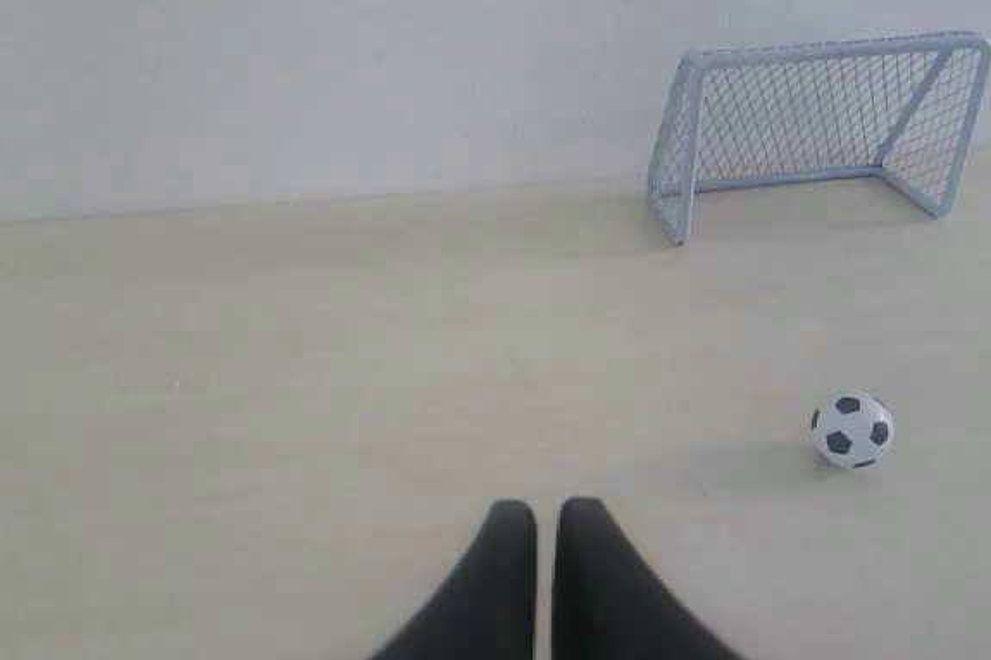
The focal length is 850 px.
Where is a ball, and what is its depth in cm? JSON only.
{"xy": [853, 429], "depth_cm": 37.3}
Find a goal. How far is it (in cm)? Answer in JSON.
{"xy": [822, 130], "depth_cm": 65.9}
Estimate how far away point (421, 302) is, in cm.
53.1
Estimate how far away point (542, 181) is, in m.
0.68
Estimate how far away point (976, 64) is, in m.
0.61
